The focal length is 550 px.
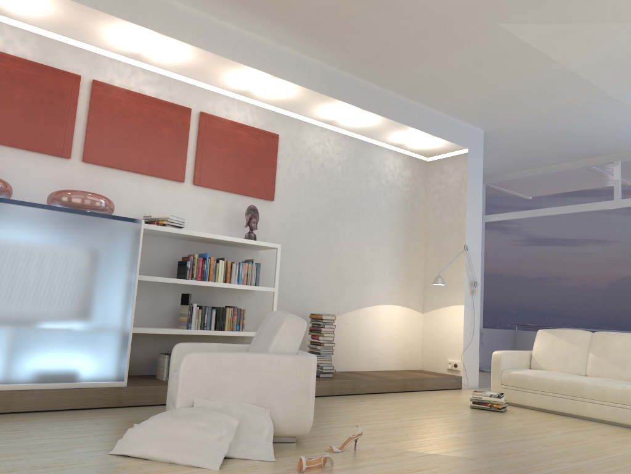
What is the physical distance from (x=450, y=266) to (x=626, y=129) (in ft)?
9.86

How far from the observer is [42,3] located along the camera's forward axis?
14.8 feet

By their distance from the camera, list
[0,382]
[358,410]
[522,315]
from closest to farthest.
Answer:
[0,382] → [358,410] → [522,315]

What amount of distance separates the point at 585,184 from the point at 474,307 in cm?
428

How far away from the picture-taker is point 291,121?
660cm

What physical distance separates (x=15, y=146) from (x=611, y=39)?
217 inches

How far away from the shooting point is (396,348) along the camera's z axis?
7420 millimetres

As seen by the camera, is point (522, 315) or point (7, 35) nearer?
point (7, 35)

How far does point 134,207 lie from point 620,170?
284 inches

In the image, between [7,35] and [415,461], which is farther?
[7,35]

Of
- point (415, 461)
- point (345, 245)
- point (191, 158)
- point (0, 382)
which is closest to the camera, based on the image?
point (415, 461)

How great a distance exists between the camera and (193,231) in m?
5.71

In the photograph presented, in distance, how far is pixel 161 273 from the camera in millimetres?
5459

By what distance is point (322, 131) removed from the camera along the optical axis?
6.88 meters

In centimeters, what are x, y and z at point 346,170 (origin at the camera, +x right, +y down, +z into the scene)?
(40, -86, 708)

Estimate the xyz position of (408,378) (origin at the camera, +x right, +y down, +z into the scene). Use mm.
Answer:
(1116, 1684, 6535)

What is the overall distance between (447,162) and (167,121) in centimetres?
406

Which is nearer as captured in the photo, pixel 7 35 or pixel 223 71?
pixel 7 35

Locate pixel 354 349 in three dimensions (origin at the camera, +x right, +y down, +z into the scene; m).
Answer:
(0.49, 1.42, 6.95)

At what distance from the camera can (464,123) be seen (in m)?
7.53

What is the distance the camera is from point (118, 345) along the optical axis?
449cm

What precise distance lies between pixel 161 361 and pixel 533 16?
460 cm

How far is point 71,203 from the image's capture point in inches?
175
